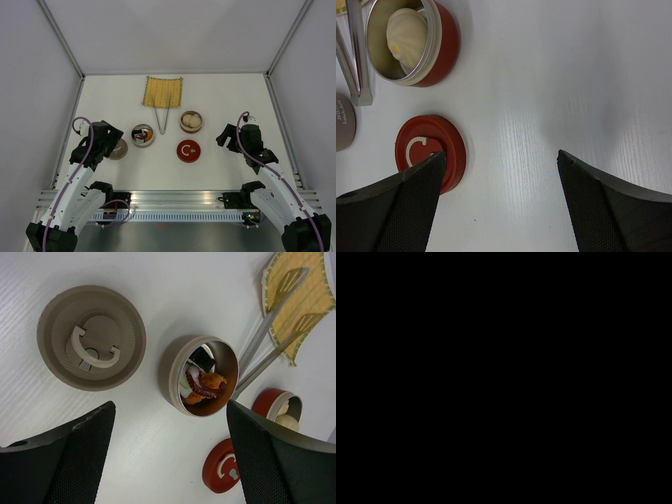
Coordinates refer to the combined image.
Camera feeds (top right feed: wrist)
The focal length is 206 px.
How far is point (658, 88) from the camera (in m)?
0.183
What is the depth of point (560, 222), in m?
0.228
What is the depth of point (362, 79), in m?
0.337
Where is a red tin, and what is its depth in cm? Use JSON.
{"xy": [446, 47], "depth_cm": 24.1}
